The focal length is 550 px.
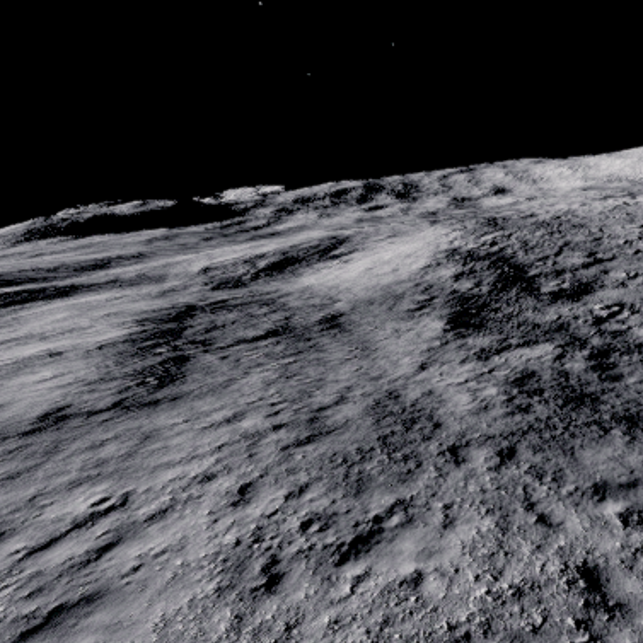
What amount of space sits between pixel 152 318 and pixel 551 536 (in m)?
23.5

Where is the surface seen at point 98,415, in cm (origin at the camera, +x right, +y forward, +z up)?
(-596, 1549, -240)

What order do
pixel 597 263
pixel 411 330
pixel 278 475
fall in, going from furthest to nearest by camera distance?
pixel 597 263
pixel 411 330
pixel 278 475

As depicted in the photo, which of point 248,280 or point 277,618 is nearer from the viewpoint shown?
point 277,618

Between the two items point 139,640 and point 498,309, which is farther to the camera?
point 498,309

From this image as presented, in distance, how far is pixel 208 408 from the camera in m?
15.2

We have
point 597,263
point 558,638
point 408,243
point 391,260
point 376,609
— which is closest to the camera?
point 558,638

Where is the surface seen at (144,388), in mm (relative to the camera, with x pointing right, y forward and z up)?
(-5379, 17462, -1908)

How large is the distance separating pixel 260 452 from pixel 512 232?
35379 mm

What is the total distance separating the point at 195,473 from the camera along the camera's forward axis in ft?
37.7

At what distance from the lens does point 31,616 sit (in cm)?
794

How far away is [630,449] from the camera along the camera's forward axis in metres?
10.6

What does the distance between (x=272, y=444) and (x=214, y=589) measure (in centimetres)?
453

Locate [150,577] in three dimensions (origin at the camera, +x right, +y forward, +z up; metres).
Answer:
(-2.37, 8.43, -3.53)

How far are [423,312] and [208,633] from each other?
61.7 ft

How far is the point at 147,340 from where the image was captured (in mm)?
23561

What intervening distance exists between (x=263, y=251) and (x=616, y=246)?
104ft

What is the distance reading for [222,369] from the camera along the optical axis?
738 inches

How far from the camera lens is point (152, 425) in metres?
14.4

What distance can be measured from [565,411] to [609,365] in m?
4.32

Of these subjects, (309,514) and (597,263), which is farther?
(597,263)

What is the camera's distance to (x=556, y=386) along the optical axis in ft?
47.7

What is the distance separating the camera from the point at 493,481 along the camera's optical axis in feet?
32.5
